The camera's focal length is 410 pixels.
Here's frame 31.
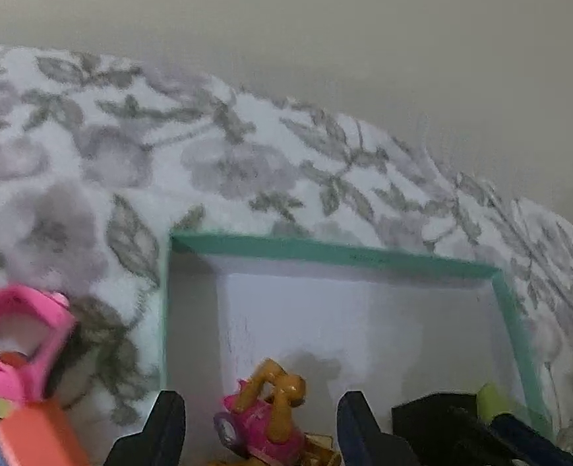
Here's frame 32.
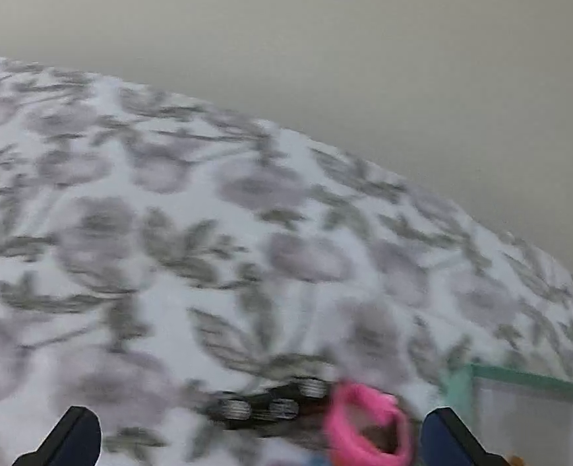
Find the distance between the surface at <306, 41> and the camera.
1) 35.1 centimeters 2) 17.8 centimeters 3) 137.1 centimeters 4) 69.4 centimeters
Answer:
1
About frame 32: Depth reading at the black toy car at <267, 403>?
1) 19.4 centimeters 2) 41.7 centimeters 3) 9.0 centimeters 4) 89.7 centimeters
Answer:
1
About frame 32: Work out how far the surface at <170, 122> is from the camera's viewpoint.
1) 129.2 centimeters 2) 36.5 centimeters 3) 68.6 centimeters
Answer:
2
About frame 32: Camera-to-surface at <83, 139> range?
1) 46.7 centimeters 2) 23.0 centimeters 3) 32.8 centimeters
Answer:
3
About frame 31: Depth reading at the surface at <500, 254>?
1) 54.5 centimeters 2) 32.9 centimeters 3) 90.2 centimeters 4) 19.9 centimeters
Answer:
2
